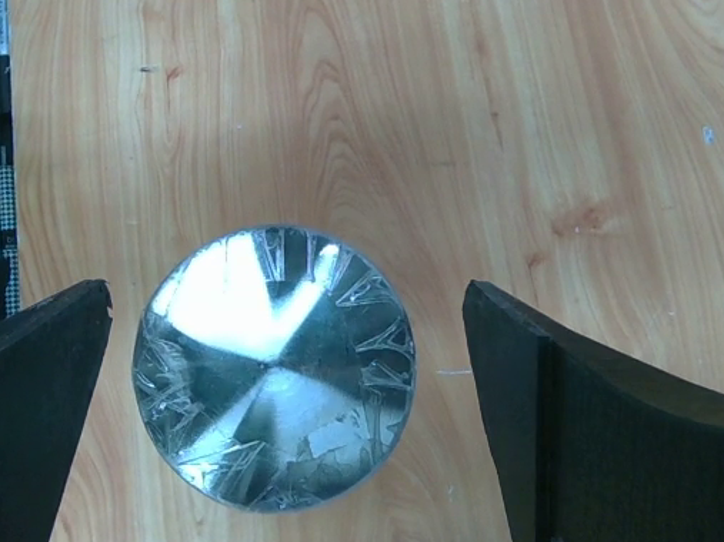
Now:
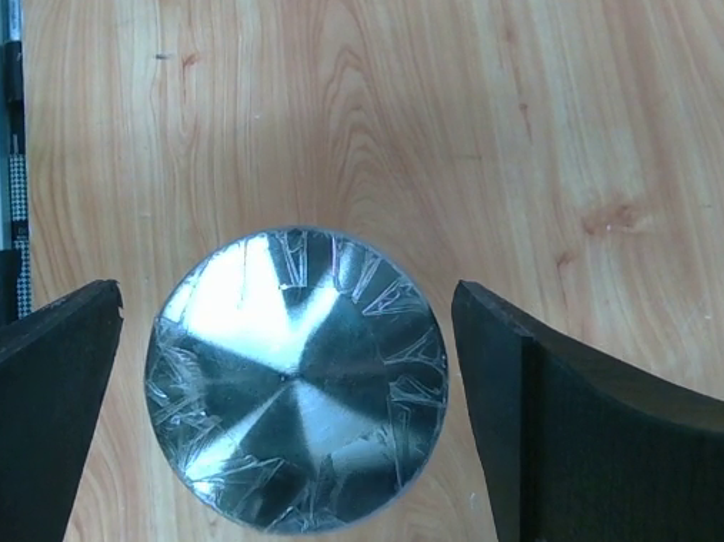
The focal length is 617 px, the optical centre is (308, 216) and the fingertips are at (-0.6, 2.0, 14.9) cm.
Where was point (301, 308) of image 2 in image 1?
[281, 301]
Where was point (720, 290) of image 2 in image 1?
[682, 287]
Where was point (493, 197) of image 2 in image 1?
[466, 202]
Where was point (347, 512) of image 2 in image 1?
[324, 490]
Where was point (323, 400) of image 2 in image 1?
[300, 385]
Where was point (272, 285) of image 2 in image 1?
[252, 280]
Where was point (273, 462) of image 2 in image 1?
[254, 445]
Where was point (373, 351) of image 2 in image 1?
[346, 339]
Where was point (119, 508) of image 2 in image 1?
[107, 509]
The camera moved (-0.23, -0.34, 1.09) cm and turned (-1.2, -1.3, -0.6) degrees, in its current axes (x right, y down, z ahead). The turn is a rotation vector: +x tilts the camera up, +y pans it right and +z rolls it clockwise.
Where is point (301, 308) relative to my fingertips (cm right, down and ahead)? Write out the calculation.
Match in image 1: (281, 301)
Lens distortion: small
Corrected for the turn = (281, 301) rotated by (1.2, 1.3, 0.6) degrees = (294, 288)
Disparity in y = 288 - 308 = -20 px
Pixels from centre = 288 - 216 = 72 px
Depth = (focal length · move down - pixels from centre · move ahead) / disparity = (617 · (-0.34) - 72 · 1.09) / (-20) = (-209.78 - 78.48) / (-20) = -288.26 / (-20) = 14.4 cm
Right of the camera = (x - centre x) · depth / focal length = (301 - 308) · 14.4 / 617 = -0.2 cm
Down from the camera = (y - centre y) · depth / focal length = (308 - 216) · 14.4 / 617 = 2.1 cm
From the fingertips = (right, down, depth) - fingertips = (-0.2, 2.1, 14.4) - (-0.6, 2.0, 14.9) = (0.4, 0.1, -0.5) cm
Would the fingertips close on that exact spot? yes
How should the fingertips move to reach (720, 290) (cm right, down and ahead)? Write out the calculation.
Match in image 1: (682, 287)
Lens distortion: small
Corrected for the turn = (682, 287) rotated by (1.2, 1.3, 0.6) degrees = (700, 279)
Disparity in x = 700 - 720 = -20 px
Pixels from centre = 700 - 308 = 392 px
Depth = (focal length · move right - pixels from centre · move ahead) / disparity = (617 · (-0.23) - 392 · 1.09) / (-20) = (-141.91 - 427.28) / (-20) = -569.19 / (-20) = 28.5 cm
Right of the camera ≈ 19.3 cm
Down from the camera ≈ 3.5 cm
From the fingertips = (right, down, depth) - fingertips = (19.3, 3.5, 28.5) - (-0.6, 2.0, 14.9) = (19.9, 1.5, 13.6) cm
Would the fingertips close on that exact spot? no
